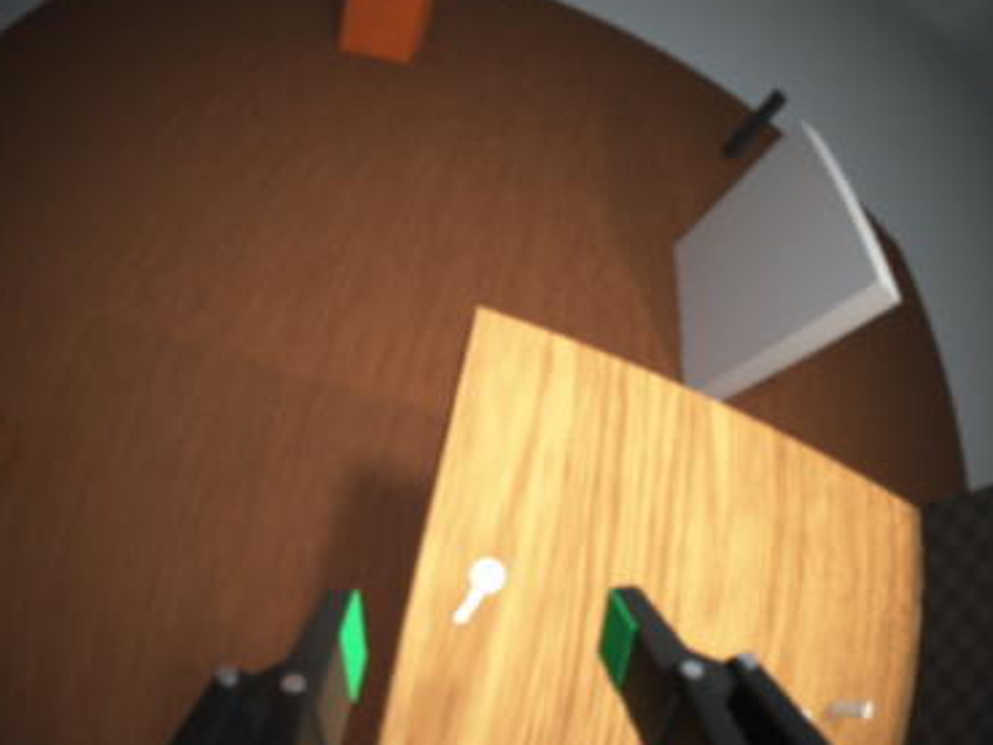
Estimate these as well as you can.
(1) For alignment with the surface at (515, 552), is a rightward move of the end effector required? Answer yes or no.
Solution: yes
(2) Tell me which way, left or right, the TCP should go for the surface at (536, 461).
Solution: Going by the photo, right.
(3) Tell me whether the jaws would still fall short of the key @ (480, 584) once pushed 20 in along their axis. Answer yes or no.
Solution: no
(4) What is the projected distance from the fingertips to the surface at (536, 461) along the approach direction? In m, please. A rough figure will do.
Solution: 0.27 m or so.
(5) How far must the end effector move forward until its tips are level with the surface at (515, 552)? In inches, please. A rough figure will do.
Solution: That'd be 9 in.
